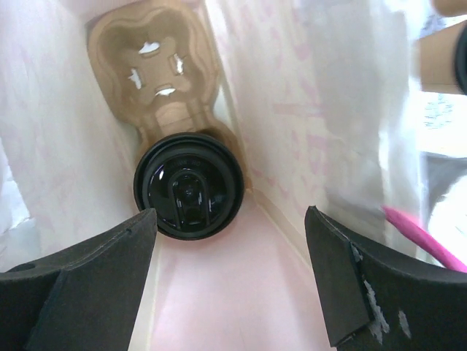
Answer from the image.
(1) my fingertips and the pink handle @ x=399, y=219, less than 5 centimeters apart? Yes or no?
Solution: No
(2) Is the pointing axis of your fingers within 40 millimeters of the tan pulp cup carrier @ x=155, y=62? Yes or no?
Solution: No
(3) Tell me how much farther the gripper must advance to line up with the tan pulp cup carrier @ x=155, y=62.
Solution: 18.5 centimeters
